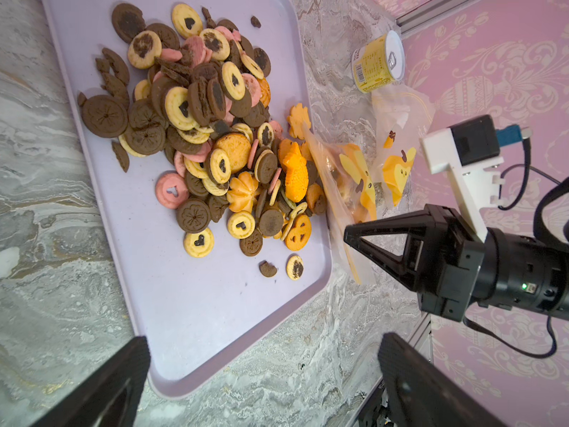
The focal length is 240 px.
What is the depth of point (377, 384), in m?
0.489
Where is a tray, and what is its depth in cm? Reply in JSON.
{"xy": [203, 306], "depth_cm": 24.1}
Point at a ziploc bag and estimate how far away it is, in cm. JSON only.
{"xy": [338, 159], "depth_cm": 33.3}
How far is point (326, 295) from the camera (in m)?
0.381
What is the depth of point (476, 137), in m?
0.182
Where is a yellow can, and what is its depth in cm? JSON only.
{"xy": [378, 61], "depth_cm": 39.7}
